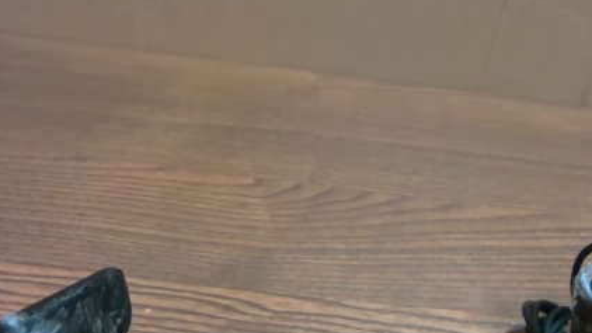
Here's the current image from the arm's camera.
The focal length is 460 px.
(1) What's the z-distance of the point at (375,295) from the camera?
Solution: 30.9 cm
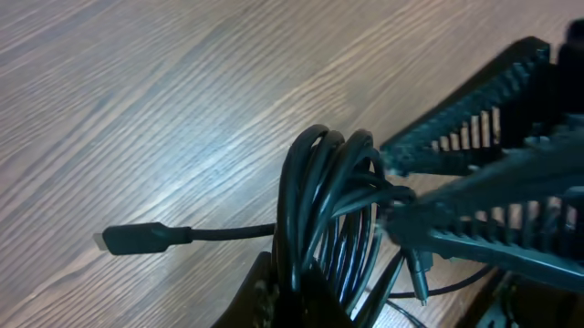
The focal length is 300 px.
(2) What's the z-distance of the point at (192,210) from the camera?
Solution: 32.6 cm
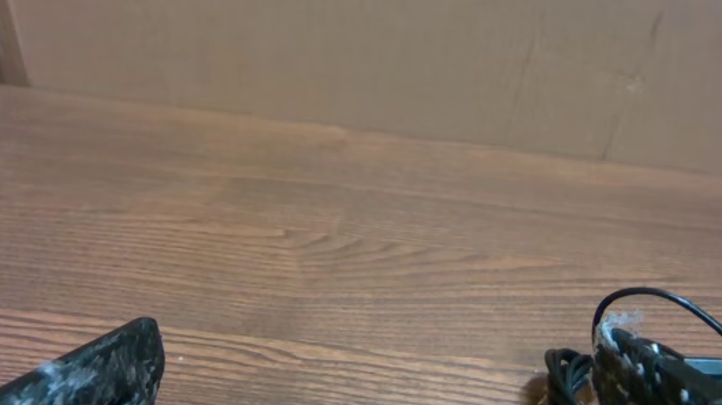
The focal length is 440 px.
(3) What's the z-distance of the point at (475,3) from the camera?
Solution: 52.9 cm
